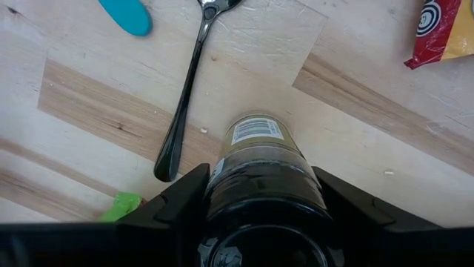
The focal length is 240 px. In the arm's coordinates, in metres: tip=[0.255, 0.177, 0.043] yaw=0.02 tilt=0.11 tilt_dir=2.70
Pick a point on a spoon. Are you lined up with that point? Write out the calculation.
Spoon: at (167, 173)
Going straight down, the gripper lands at: (260, 175)
Error right in the picture ≈ -0.067 m
Error up in the picture ≈ -0.029 m
Picture right, in the arm's axes = (cos(yaw), sin(yaw)) = (cos(0.02), sin(0.02)) = (1.000, 0.020)
Picture up, in the arm's axes = (-sin(yaw), cos(yaw)) = (-0.020, 1.000)
Move = error right × picture right + error up × picture up = -0.067 × (1.000, 0.020) + (-0.029) × (-0.020, 1.000) = (-0.066, -0.030) m
Target = tip + move = (0.255, 0.177) + (-0.066, -0.030) = (0.189, 0.147) m
Length of the move = √((-0.066)² + (-0.030)²) = 0.072 m
Lined up (within 0.02 m)? 0.072 ≥ 0.02, so no
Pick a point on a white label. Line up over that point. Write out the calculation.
White label: at (259, 127)
Going straight down, the gripper lands at: (260, 175)
Error right in the picture ≈ -0.001 m
Error up in the picture ≈ 0.018 m
Picture right, in the arm's axes = (cos(yaw), sin(yaw)) = (cos(0.02), sin(0.02)) = (1.000, 0.020)
Picture up, in the arm's axes = (-sin(yaw), cos(yaw)) = (-0.020, 1.000)
Move = error right × picture right + error up × picture up = -0.001 × (1.000, 0.020) + 0.018 × (-0.020, 1.000) = (-0.001, 0.018) m
Target = tip + move = (0.255, 0.177) + (-0.001, 0.018) = (0.254, 0.195) m
Length of the move = √((-0.001)² + 0.018²) = 0.018 m
Lined up to begin with (within 0.02 m)? 0.018 < 0.02, so yes
